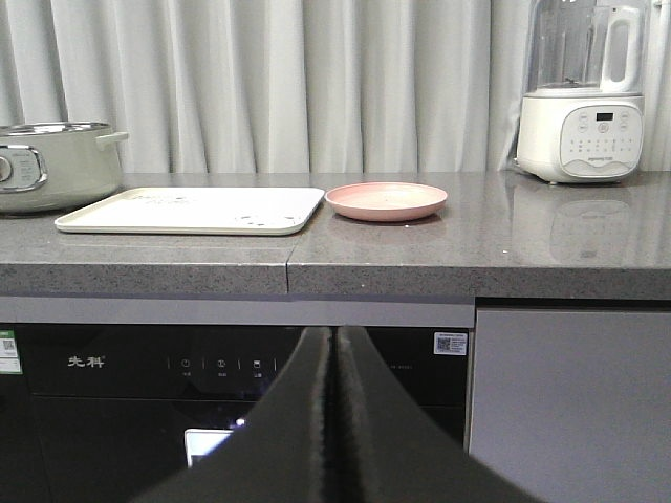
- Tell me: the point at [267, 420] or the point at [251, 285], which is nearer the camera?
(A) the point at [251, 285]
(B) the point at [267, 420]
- B
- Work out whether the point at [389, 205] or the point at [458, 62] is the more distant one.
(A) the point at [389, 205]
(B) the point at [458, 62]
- B
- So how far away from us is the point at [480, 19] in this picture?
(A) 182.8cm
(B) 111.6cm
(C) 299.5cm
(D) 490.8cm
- B
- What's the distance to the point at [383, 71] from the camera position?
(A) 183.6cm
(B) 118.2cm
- B
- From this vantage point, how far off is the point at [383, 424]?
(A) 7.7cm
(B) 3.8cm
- A
